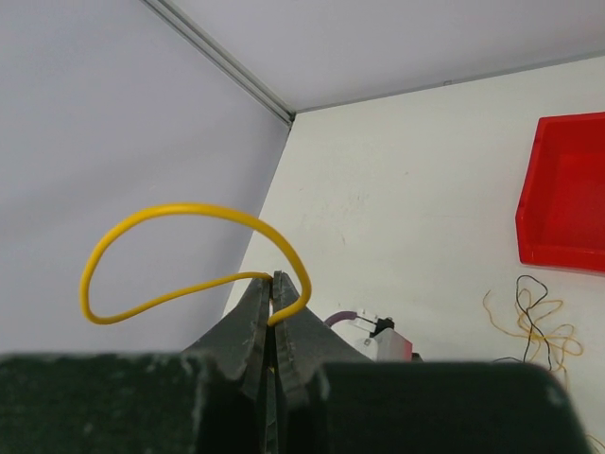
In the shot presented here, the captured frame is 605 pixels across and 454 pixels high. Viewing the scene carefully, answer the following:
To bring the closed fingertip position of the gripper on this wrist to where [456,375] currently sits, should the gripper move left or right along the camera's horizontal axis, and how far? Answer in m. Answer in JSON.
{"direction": "right", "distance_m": 0.023}

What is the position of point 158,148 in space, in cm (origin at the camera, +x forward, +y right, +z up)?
(81.6, -29.5, 15.9)

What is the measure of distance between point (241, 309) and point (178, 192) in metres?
0.800

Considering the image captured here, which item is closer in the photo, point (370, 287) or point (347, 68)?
point (370, 287)

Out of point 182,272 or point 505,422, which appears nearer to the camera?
point 505,422

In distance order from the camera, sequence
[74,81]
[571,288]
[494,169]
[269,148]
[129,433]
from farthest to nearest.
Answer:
1. [269,148]
2. [74,81]
3. [494,169]
4. [571,288]
5. [129,433]

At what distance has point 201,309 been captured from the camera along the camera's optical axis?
91.5cm

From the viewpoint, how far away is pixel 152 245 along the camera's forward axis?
822mm

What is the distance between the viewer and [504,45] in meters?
0.660

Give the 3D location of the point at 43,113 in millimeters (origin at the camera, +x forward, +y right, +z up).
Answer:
(659, -439, 193)

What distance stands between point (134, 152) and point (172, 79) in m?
0.177

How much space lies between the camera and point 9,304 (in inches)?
25.31

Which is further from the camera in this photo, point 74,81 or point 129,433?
point 74,81

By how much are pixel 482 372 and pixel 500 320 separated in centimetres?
57.6

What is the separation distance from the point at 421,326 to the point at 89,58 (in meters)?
0.721

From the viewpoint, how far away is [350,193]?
0.802 metres

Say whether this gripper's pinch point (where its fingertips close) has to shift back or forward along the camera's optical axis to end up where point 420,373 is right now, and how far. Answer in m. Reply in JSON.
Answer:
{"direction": "back", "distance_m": 0.116}

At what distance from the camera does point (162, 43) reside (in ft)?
2.643

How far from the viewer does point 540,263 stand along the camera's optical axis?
517mm

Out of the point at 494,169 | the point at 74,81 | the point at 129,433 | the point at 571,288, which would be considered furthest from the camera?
the point at 74,81

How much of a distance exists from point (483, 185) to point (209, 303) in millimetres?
617

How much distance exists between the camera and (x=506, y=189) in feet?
2.007

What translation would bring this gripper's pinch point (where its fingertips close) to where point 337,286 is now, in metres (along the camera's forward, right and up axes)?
(0.582, 0.073, -0.086)

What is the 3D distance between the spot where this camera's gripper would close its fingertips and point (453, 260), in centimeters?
52.4

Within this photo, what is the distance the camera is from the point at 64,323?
70.6 cm

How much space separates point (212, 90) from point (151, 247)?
1.218 feet

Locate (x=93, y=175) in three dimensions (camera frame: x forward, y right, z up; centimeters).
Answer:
(72.5, -38.6, 9.5)
